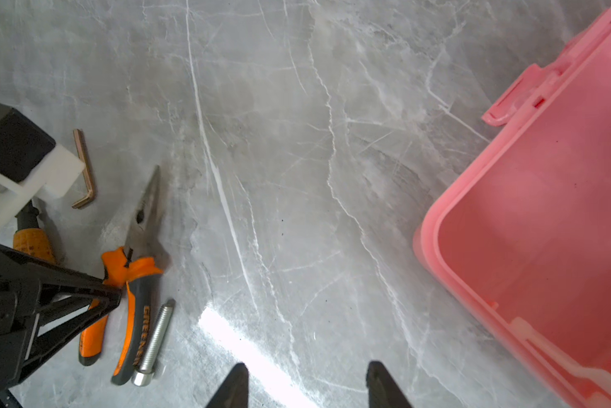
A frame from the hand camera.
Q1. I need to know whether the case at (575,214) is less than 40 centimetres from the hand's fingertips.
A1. yes

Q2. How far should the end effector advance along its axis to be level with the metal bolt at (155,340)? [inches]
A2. 4.2 inches

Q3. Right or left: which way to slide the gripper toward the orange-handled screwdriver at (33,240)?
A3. left

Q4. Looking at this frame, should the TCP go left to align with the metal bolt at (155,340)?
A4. yes

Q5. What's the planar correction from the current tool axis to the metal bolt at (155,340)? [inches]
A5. left: 4.8 inches; down: 4.0 inches

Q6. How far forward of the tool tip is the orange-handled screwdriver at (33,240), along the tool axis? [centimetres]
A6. 15.3 centimetres

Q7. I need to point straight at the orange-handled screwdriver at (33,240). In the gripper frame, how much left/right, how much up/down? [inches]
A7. left: 9.3 inches; down: 1.5 inches

